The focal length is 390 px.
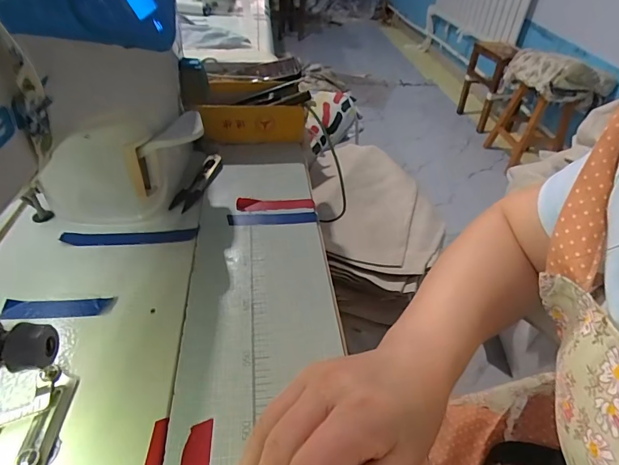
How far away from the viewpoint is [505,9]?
222.9cm

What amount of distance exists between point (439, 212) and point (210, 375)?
5.222 feet

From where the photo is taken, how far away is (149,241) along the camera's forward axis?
14.66 inches

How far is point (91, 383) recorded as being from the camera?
265mm

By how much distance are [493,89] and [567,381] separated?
233.7 cm

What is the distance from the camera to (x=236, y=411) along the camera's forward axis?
0.25m

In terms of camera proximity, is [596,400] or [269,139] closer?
[596,400]

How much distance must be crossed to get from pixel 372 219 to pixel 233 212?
32.9cm

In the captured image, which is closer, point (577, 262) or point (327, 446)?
point (327, 446)

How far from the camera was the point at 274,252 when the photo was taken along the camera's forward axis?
0.37 metres

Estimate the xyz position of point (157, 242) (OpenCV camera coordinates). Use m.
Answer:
(-0.143, 0.009, 0.373)

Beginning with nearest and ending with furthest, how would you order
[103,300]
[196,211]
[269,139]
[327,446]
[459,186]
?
[327,446] → [103,300] → [196,211] → [269,139] → [459,186]

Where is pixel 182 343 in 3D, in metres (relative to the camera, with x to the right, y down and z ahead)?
(-0.092, 0.081, 0.287)

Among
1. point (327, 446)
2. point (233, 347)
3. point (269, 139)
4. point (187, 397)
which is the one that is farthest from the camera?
point (269, 139)

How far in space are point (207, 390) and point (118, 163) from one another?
0.20 metres

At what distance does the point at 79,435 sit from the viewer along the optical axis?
240 millimetres

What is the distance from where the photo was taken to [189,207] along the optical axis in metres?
0.41

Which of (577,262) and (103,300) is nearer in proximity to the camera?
(577,262)

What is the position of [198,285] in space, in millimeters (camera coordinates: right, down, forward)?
(-93, 44, 331)

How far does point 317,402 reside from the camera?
0.20m

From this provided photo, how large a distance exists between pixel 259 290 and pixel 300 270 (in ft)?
0.14

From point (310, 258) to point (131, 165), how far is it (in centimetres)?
17.8

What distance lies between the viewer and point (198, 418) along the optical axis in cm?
25.0
